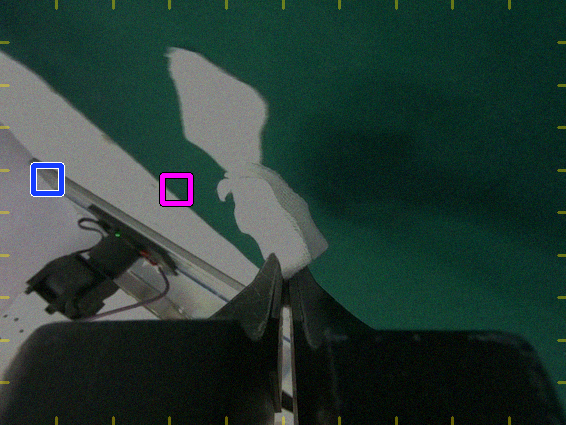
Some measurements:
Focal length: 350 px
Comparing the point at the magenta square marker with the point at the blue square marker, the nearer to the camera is the point at the magenta square marker.
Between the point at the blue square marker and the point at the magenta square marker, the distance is 0.547 m.
